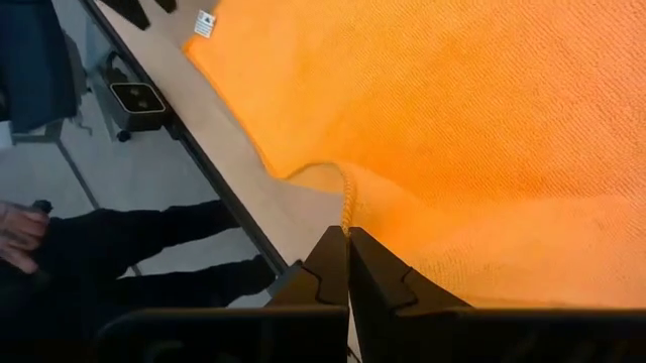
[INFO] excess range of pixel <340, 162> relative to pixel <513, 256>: 55 mm.
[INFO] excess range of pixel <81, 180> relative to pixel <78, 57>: 655 mm.
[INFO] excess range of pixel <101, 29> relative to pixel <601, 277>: 203 mm.
